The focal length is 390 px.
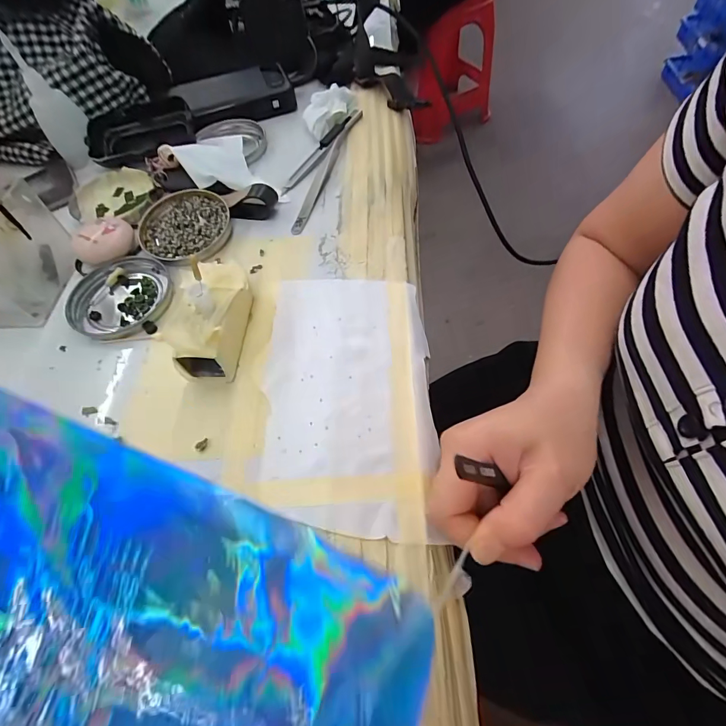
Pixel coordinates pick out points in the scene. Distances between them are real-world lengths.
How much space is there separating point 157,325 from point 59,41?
361 mm

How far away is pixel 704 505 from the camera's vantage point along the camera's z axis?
19.5cm

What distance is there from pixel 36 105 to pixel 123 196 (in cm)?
11.7

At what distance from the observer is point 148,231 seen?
1.117ft

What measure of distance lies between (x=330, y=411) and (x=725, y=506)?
20.9 cm

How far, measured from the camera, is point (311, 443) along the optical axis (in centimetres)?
23.9

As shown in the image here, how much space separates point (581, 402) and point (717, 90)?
0.621ft

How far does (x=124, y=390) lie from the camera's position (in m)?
0.27

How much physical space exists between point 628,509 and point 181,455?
30.0 centimetres

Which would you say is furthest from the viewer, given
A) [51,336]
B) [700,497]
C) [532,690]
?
[532,690]

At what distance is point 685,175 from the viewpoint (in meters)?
0.23

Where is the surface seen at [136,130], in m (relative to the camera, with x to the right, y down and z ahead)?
(-0.242, -0.249, 0.411)

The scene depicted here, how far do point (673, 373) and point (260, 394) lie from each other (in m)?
0.24

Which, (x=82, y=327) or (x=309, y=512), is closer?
(x=309, y=512)

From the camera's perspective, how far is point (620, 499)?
10.59 inches

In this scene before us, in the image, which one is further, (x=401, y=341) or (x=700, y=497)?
(x=401, y=341)

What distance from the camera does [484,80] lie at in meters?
1.69

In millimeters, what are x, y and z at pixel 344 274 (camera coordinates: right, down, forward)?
(-15, -71, 310)

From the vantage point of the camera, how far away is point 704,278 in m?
0.20

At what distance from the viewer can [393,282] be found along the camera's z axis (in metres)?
0.30

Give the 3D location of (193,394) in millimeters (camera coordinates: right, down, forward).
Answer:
(-115, 21, 261)

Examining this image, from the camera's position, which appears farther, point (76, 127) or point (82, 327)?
point (76, 127)

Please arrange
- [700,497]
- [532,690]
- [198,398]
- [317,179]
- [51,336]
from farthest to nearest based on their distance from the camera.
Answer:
1. [532,690]
2. [317,179]
3. [51,336]
4. [198,398]
5. [700,497]
